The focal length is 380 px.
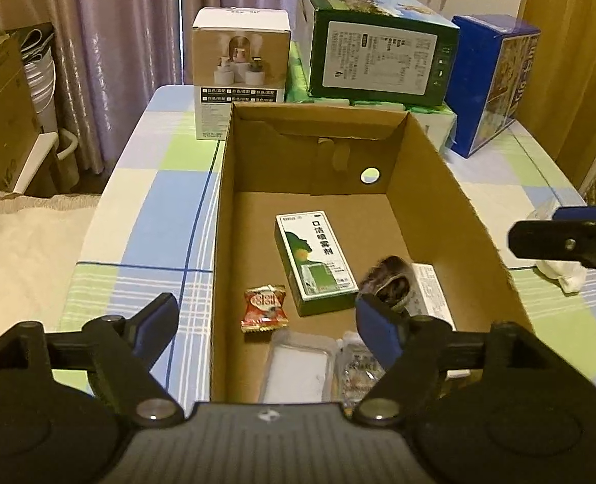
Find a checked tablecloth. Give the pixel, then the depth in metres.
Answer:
(156, 211), 0.445 metres

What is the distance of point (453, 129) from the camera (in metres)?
0.584

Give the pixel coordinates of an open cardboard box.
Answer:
(222, 240)

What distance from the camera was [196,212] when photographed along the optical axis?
0.450m

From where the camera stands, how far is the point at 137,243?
40.7 centimetres

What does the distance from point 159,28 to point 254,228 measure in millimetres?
1245

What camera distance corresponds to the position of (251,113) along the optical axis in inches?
15.89

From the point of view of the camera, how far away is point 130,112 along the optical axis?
148.1 centimetres

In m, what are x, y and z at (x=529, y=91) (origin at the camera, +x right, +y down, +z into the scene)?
(0.559, -0.339, 0.733)

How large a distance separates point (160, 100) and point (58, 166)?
87.6 centimetres

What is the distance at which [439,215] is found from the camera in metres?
0.363

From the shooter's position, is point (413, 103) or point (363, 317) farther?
point (413, 103)

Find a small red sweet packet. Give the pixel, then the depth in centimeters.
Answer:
(263, 310), 34.0 centimeters

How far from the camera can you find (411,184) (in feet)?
1.392

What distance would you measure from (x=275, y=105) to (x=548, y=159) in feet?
1.932

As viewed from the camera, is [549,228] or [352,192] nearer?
[549,228]

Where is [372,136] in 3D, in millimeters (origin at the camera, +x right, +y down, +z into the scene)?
(90, -123, 433)

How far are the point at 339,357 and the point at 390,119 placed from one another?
0.270m

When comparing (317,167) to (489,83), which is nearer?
(317,167)

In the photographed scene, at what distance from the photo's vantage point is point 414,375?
7.5cm
